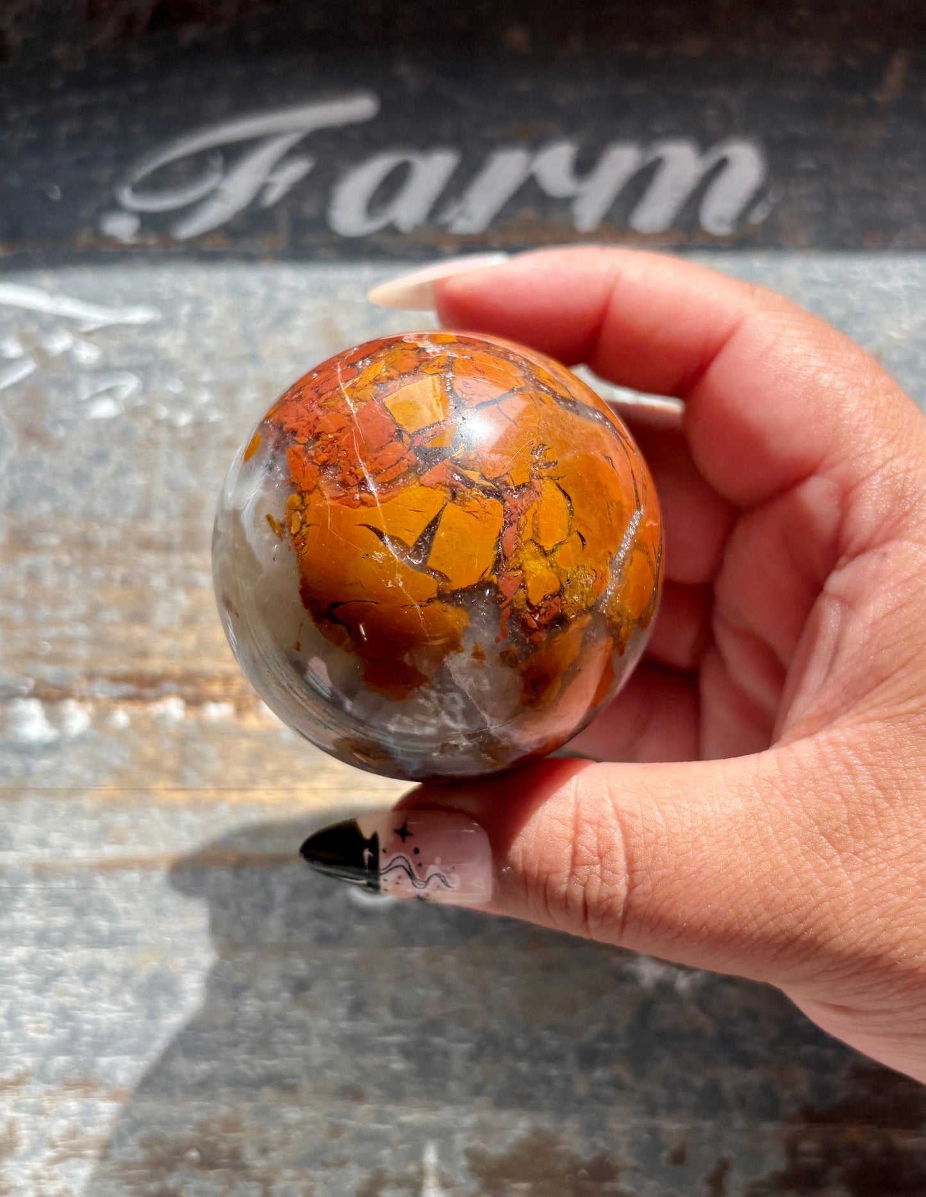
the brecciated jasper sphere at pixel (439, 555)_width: 2.2 inches
